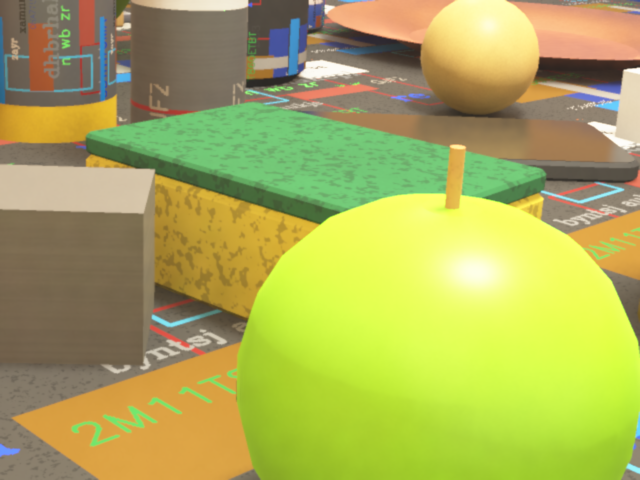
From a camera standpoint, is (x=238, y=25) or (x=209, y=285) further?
(x=238, y=25)

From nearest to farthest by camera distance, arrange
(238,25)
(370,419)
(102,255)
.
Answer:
(370,419) < (102,255) < (238,25)

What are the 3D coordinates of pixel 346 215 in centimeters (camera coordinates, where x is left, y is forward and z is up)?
(-0.4, 19.1, 0.4)

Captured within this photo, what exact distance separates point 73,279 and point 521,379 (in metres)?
0.130

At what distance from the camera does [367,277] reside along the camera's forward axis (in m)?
0.172

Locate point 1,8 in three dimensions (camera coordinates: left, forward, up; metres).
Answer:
(0.124, 0.446, 0.090)

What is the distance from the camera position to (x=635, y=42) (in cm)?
78.1

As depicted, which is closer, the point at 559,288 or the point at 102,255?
the point at 559,288

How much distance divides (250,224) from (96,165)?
0.060 metres

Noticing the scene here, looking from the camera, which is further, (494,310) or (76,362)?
(76,362)

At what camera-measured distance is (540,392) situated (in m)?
0.164

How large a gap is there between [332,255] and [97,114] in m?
0.312

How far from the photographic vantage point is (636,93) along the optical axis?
51.3 centimetres

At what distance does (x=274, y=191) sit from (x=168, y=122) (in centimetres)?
7.3

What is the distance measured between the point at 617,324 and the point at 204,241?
144mm

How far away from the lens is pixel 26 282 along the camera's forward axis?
261 millimetres

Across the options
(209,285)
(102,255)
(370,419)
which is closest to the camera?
(370,419)

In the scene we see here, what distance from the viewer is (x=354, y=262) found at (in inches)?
6.89

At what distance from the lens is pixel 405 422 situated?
163 millimetres

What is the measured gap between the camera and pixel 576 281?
0.176m

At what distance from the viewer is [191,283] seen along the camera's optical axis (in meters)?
0.306

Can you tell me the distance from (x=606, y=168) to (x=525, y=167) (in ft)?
0.479

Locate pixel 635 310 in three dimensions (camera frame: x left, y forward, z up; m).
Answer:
(-0.089, 0.320, -0.020)
